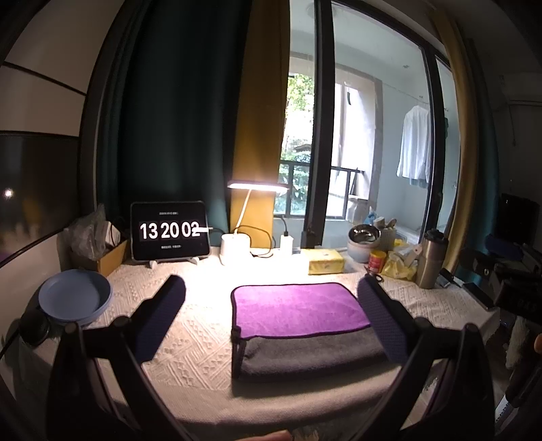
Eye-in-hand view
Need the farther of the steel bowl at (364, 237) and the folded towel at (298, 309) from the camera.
The steel bowl is more distant.
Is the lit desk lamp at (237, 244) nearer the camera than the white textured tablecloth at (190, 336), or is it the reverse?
The white textured tablecloth sits closer.
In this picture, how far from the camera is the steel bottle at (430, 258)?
Somewhere near 454 mm.
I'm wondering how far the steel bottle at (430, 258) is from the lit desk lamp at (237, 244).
approx 593 mm
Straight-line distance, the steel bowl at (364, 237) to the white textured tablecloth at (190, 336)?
approx 633 mm
